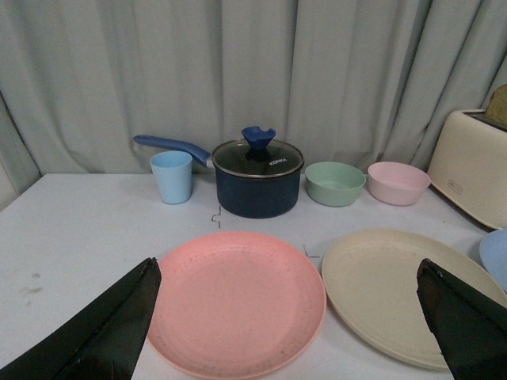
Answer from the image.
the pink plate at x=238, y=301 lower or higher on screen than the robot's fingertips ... lower
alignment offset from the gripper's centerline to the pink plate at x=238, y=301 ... left: 2.8 cm and down: 26.2 cm
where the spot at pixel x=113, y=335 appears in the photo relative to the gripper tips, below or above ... below
